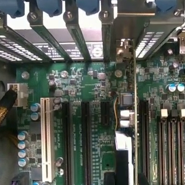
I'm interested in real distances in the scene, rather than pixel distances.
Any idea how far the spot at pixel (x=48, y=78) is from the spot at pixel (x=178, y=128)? ~5.9 inches
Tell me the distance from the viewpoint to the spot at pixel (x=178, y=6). It's 4.6 inches away.
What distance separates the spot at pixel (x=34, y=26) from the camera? Roughly 4.9 inches from the viewpoint.
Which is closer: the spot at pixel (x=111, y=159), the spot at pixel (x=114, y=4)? The spot at pixel (x=114, y=4) is nearer.
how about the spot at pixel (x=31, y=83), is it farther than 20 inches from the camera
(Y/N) N
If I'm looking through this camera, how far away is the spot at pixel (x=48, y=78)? The depth is 9.2 inches.
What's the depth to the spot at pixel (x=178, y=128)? The depth is 8.6 inches.
